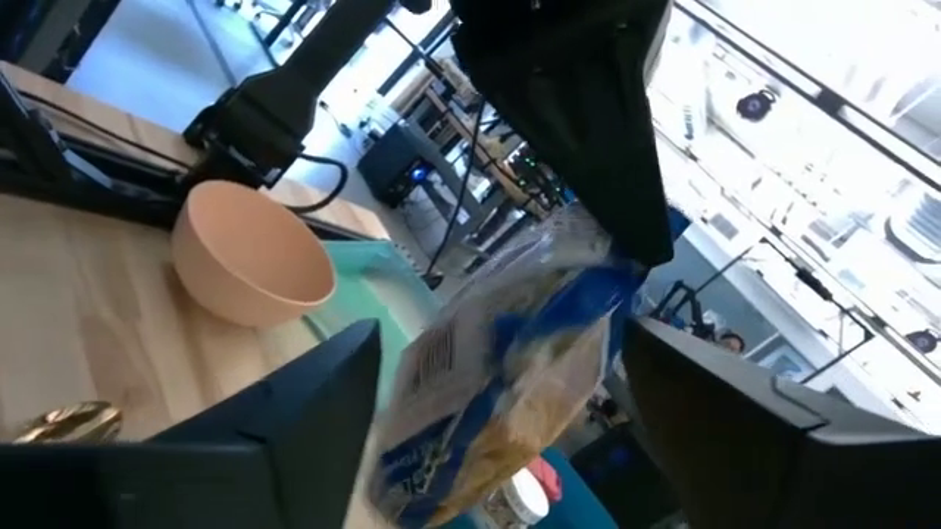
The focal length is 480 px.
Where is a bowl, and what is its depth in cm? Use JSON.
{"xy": [253, 265], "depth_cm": 48.3}
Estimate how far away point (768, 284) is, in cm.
392.1
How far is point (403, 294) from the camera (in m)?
0.704
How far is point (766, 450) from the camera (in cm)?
6.4
